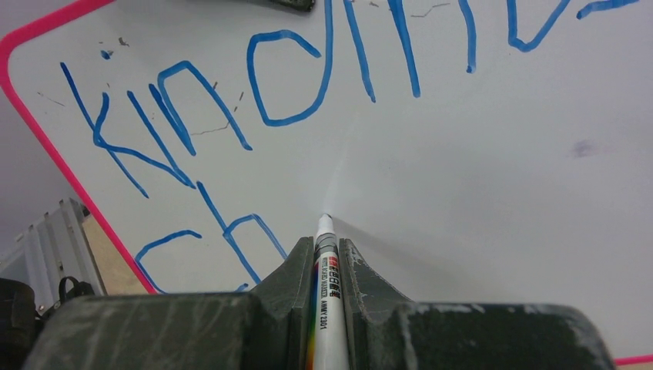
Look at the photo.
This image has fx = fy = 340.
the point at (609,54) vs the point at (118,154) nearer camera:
the point at (609,54)
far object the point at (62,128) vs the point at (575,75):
the point at (62,128)
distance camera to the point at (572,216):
168 mm
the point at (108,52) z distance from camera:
155 mm
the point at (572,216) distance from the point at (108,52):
241 mm
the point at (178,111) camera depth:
164 mm
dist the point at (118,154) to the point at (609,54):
236 mm
